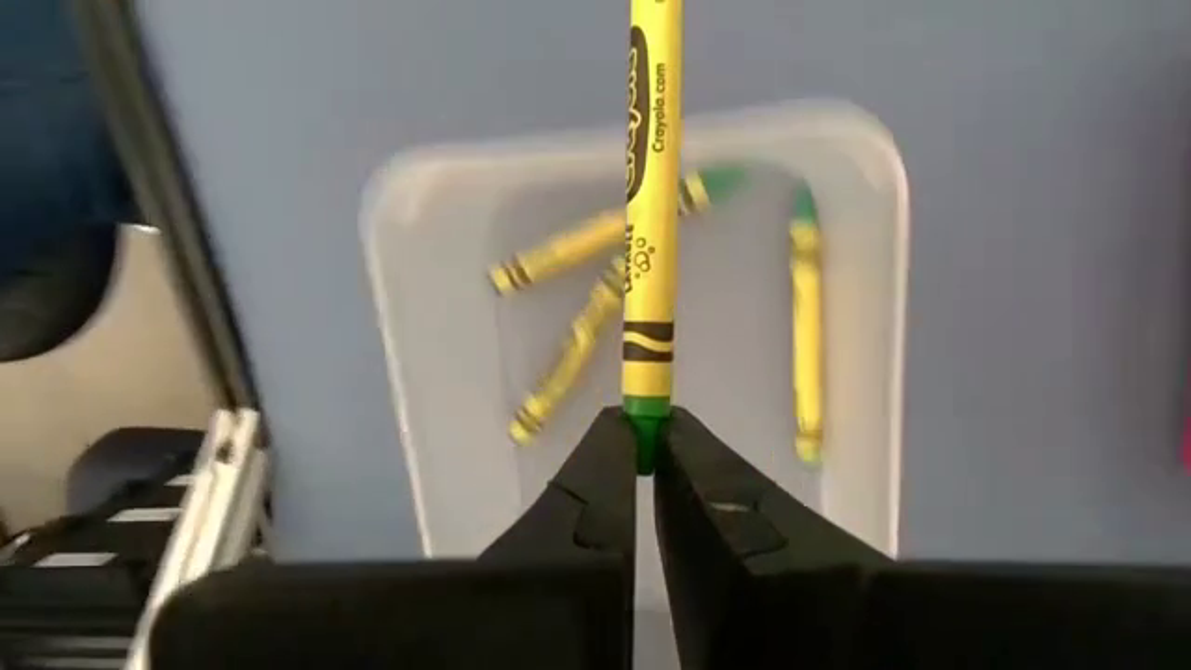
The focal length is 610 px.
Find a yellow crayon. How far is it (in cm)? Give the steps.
Pixel: (804, 226)
Endpoints: (805, 186), (810, 462)
Span in the image = √((810 - 805)² + (462 - 186)²) = 276 px
True span ≈ 9.0 cm
Depth = focal length × true span / span in the image = 610 × 9.0 / 276 = 19.9 cm
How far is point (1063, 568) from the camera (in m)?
0.035
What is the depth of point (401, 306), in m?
0.230
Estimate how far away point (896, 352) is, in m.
0.198
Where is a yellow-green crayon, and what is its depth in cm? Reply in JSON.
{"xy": [568, 248], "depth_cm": 20.0}
